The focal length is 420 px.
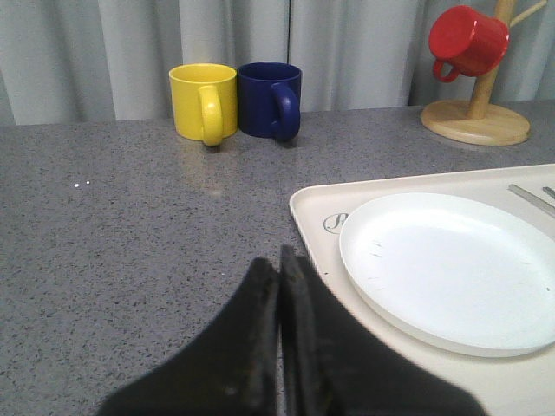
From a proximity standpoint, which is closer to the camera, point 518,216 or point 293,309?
point 293,309

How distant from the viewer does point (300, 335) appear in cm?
8.5

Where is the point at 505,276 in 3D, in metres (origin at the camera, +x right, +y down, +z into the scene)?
(0.186, 0.072, 0.352)

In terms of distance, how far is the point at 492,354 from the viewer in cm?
28.2

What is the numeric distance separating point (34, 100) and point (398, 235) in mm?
518

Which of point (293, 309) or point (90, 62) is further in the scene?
point (90, 62)

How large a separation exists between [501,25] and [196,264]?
46.1 centimetres

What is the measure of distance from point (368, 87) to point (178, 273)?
1.484 feet

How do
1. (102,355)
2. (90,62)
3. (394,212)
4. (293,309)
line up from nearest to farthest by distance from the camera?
(293,309), (102,355), (394,212), (90,62)

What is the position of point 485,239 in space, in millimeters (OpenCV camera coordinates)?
(189, 47, 392)

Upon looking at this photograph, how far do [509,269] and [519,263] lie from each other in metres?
0.014

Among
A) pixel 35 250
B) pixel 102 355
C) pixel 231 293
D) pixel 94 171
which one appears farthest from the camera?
pixel 94 171

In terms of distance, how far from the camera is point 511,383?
27.3cm

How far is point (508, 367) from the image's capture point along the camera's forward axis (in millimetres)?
283

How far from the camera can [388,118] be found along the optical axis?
2.152 ft

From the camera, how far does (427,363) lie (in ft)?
0.932

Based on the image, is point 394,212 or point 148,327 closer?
point 148,327

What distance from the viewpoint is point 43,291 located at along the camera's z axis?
33.2cm

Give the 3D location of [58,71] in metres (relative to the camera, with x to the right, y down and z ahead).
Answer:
(-0.302, -0.161, 0.589)

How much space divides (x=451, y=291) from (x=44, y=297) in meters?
0.315

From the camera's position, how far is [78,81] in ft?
2.029

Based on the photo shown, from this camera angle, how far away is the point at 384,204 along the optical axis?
41.7cm

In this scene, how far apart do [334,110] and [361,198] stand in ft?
0.875
